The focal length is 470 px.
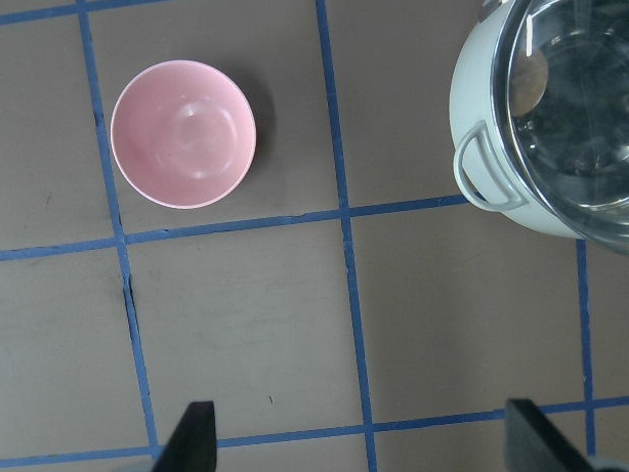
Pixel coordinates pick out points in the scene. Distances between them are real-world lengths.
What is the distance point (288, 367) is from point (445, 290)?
188 mm

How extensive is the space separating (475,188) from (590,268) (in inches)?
6.01

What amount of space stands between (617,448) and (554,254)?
0.754 ft

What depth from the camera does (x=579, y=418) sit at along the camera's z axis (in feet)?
1.665

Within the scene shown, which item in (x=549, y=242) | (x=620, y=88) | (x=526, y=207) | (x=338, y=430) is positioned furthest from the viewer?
(x=338, y=430)

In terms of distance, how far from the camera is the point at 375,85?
1.570 ft

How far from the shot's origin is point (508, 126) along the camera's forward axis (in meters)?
0.355

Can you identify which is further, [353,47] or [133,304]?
[133,304]

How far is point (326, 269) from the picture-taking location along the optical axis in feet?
1.645

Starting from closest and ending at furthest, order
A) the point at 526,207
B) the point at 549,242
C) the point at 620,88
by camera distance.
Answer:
the point at 526,207
the point at 620,88
the point at 549,242

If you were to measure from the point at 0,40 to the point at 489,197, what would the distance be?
510 mm

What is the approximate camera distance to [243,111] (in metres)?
0.447

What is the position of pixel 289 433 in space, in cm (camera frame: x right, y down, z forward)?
(-2.8, 21.9, 52.3)

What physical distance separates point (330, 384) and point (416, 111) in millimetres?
303

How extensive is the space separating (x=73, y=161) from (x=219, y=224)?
0.546 ft

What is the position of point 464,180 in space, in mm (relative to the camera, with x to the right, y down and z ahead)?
(120, -44, 378)

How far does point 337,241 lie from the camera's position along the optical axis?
497 millimetres

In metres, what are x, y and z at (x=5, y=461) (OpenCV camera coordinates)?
(-0.353, 0.257, 0.541)

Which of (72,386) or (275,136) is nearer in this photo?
(275,136)

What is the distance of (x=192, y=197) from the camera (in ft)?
1.515

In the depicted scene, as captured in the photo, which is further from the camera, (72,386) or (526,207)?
(72,386)

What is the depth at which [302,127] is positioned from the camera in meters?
0.486

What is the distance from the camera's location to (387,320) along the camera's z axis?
19.87 inches
